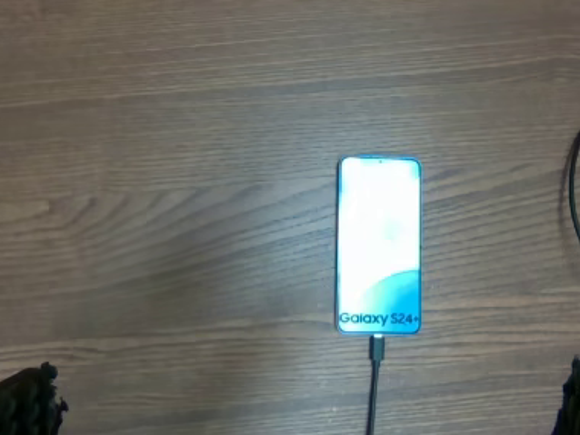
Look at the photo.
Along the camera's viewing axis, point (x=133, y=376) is 42.6 cm out.
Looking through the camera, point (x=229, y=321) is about 43.6 cm away.
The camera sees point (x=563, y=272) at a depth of 45.9 cm.
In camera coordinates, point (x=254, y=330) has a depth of 43.7 cm.
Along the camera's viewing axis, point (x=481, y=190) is 46.3 cm out.
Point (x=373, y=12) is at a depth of 47.6 cm.
